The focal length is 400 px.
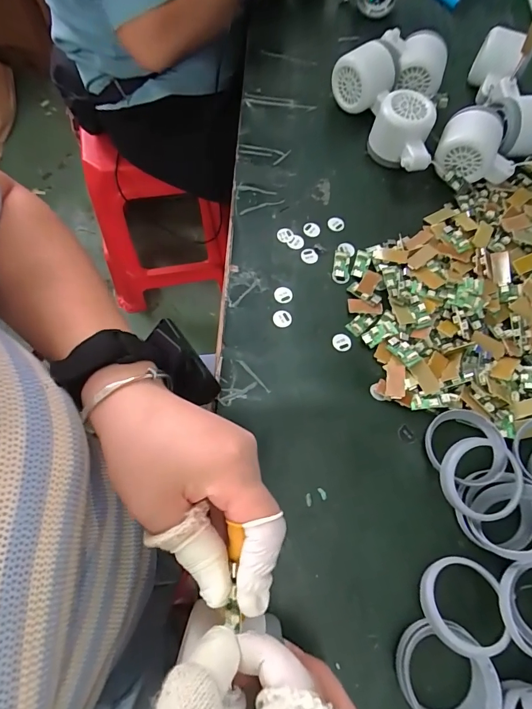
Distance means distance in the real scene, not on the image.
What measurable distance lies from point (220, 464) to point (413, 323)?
0.248m

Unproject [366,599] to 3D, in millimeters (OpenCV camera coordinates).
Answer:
(72, 175, 284)

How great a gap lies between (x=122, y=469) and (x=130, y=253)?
893 mm

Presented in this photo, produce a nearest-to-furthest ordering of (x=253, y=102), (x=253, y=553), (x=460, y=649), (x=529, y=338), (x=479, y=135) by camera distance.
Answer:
(x=253, y=553) → (x=460, y=649) → (x=529, y=338) → (x=479, y=135) → (x=253, y=102)

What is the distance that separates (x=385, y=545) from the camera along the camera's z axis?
0.978 ft

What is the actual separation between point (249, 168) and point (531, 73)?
0.450 meters

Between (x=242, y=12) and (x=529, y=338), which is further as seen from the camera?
(x=242, y=12)

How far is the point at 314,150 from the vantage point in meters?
0.461

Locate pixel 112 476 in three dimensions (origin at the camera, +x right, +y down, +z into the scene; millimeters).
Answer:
(-83, 66, 216)

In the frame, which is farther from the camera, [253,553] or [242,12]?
[242,12]

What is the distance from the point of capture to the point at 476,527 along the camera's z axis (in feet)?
0.967

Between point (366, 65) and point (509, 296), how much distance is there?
1.003 feet

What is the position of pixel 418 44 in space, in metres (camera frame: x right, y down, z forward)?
(0.185, -0.376, 0.481)

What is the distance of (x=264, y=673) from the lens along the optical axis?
7.18 inches

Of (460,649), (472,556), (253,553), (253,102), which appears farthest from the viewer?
(253,102)

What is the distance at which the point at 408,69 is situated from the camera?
0.474 m

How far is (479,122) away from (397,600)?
1.550ft

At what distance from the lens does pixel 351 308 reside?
37.0cm

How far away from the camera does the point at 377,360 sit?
0.356m

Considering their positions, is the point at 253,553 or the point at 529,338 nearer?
the point at 253,553

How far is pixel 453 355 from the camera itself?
1.150ft

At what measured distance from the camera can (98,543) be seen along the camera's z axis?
267 mm

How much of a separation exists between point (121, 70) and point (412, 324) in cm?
58.7
